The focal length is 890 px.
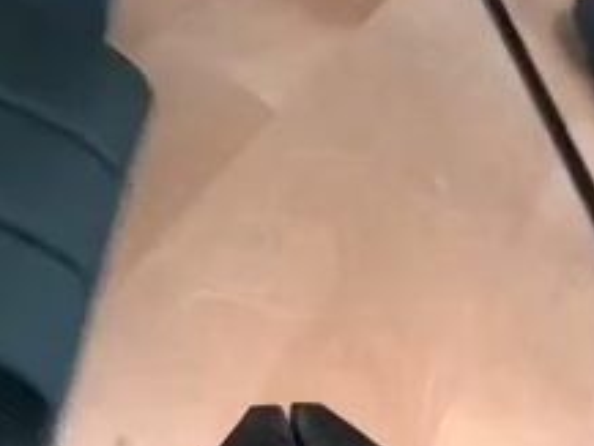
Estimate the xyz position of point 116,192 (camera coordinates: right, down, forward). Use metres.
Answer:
(-0.034, -0.005, 0.162)

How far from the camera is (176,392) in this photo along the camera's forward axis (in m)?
0.212

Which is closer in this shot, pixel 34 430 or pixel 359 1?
pixel 34 430

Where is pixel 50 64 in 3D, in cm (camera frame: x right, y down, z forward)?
(-4.6, -2.9, 16.1)

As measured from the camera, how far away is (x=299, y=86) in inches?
12.40

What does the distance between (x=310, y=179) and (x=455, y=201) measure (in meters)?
0.063

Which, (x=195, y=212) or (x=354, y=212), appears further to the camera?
(x=354, y=212)

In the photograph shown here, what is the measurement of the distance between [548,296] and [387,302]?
77mm

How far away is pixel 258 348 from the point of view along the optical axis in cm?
23.5

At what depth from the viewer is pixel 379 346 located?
26.0cm

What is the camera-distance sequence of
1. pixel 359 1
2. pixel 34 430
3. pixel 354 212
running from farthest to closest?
pixel 359 1, pixel 354 212, pixel 34 430

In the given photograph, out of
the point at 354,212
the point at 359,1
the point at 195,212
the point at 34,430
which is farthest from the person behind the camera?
the point at 359,1

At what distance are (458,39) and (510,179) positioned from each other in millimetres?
77

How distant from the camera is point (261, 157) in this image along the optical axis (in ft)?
0.923

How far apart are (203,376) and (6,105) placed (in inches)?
3.71

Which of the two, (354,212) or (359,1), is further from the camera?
(359,1)

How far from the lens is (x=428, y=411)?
255 millimetres

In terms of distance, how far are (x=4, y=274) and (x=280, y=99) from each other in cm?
17.7

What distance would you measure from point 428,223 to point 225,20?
0.325ft

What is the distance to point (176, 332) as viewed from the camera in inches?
8.77

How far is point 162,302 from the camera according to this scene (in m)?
0.227

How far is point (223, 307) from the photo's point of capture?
0.776 ft

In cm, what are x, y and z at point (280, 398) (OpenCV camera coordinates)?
(-0.5, 4.6, 22.9)
